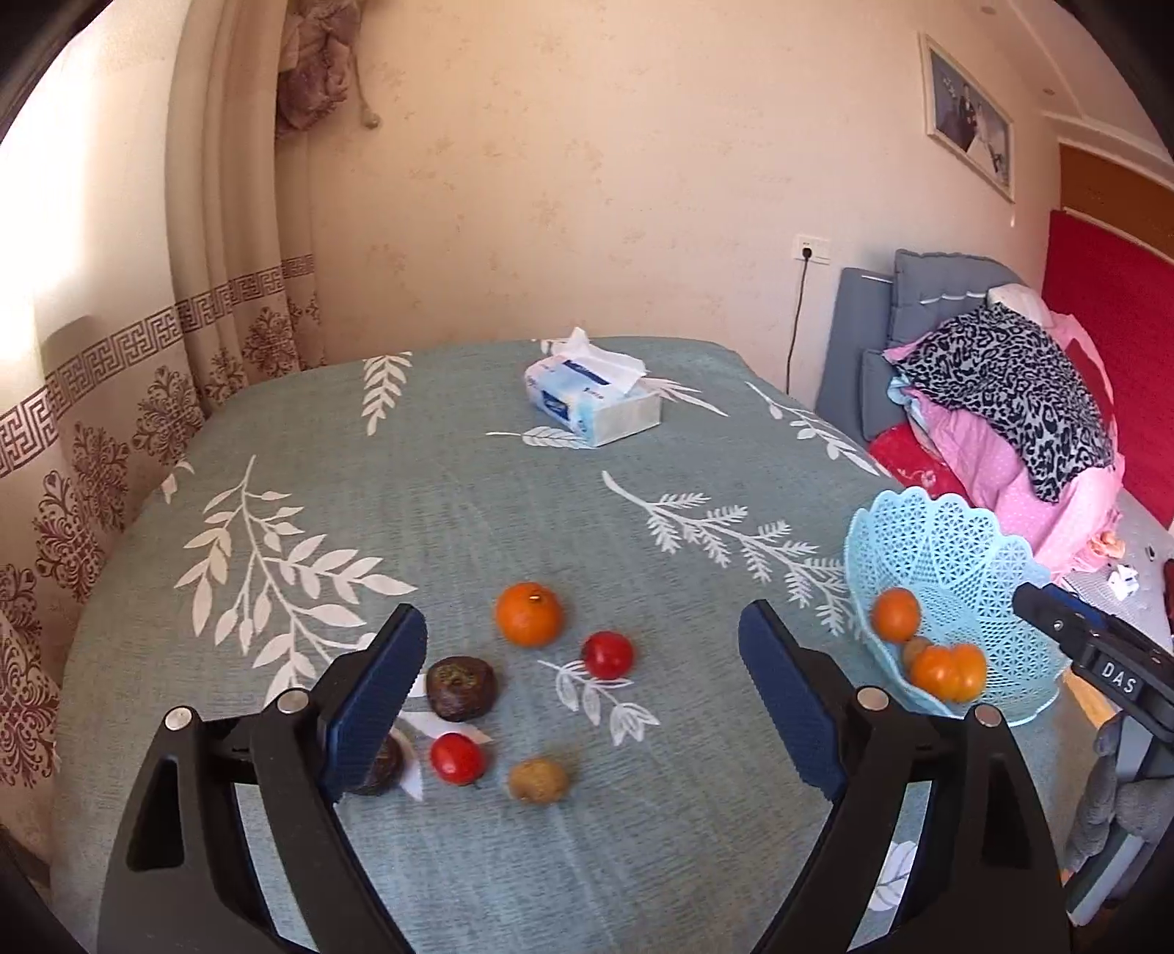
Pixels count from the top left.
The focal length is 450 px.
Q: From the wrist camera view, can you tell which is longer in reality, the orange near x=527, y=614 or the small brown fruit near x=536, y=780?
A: The orange
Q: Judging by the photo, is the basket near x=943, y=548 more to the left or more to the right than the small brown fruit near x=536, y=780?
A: Right
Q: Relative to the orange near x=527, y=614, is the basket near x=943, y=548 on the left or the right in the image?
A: Right
